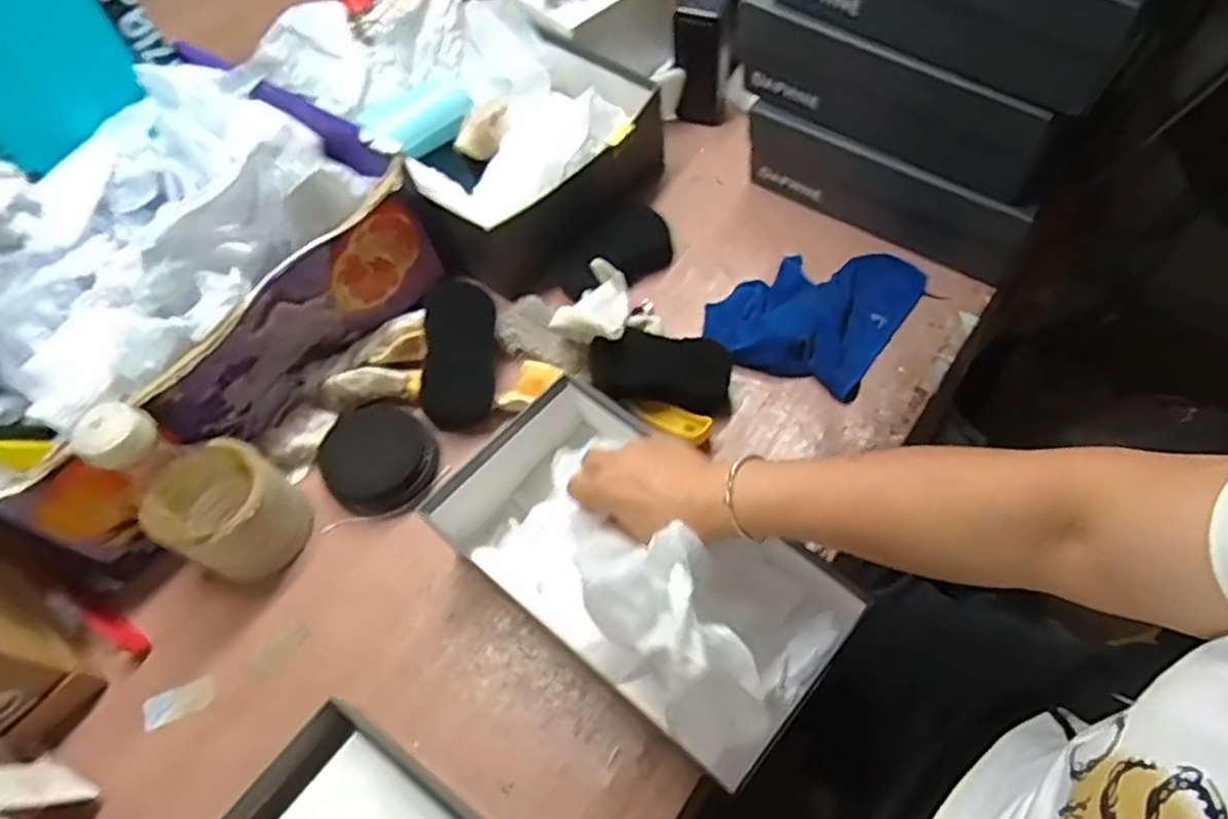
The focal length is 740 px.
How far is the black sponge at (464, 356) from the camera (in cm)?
67.0
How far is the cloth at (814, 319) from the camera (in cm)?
72.8
